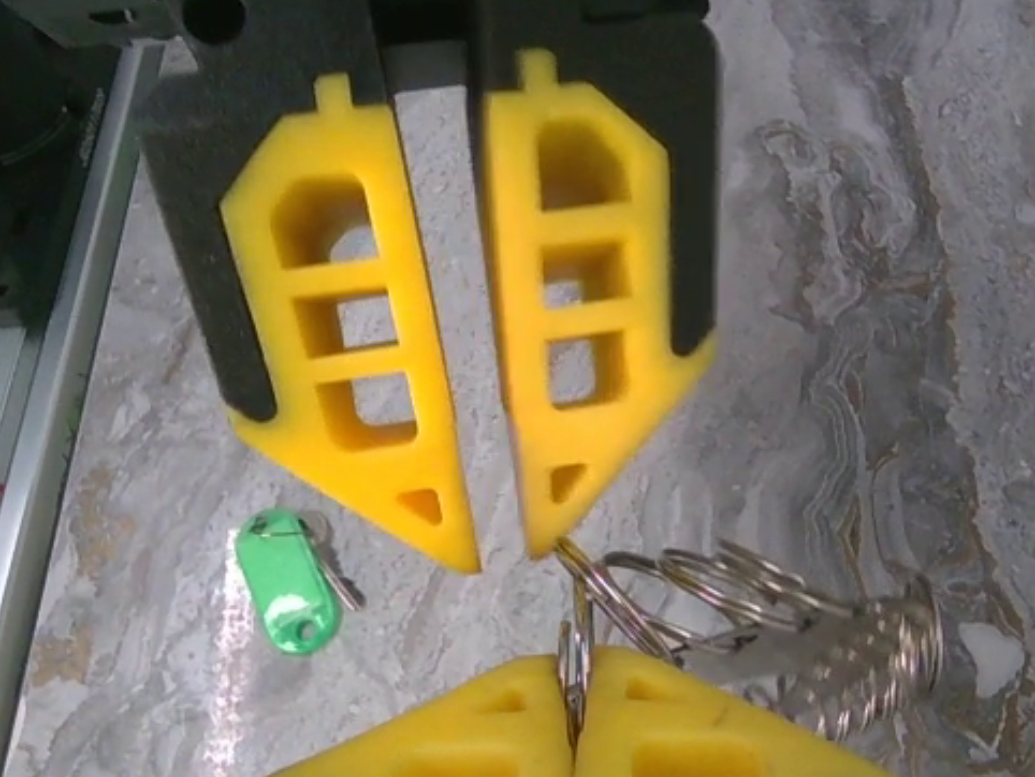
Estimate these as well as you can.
**What's the actual width across the green key? Use meters. Return JSON.**
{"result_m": 0.023}

**the depth at the green key? Use meters. Return JSON.**
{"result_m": 0.256}

**What length does the green key have? Use meters. Return JSON.**
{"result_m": 0.046}

